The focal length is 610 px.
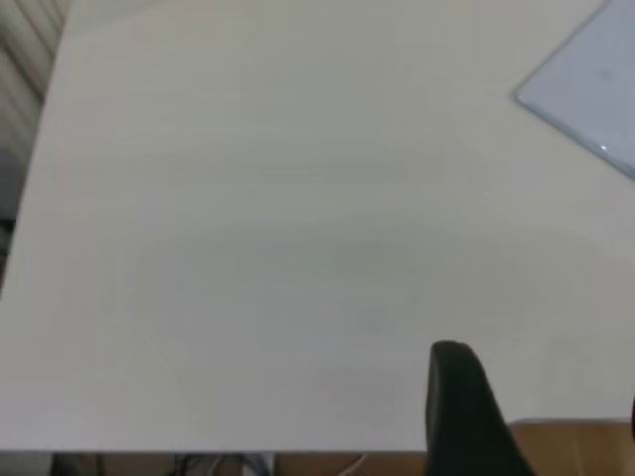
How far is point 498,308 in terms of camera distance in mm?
522

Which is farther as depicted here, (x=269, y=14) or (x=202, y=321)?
(x=269, y=14)

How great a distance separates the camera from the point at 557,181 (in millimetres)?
571

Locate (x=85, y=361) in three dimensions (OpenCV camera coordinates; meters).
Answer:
(-0.203, 0.099, 0.522)

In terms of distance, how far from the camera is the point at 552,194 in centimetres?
56.5

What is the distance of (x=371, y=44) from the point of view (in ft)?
2.14

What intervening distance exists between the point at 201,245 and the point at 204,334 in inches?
3.38

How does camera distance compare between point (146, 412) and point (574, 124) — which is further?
point (574, 124)

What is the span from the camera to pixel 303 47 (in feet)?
2.15

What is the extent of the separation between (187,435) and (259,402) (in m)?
0.06

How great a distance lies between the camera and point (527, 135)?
1.948 feet

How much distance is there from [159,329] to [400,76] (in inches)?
13.73

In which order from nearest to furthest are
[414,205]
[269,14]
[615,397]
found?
[615,397]
[414,205]
[269,14]

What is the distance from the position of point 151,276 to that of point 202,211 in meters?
0.08

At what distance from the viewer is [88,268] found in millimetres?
558

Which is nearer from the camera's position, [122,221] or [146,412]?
[146,412]

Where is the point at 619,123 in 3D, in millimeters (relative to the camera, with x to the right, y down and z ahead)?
(285, -118, 592)

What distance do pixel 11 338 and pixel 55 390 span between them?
65mm

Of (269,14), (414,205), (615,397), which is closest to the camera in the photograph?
(615,397)

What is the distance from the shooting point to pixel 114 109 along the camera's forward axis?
632 millimetres

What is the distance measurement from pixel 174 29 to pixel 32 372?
388mm

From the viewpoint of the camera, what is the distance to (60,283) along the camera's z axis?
554 mm

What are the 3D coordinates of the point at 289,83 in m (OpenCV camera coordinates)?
(-0.037, -0.169, 0.636)
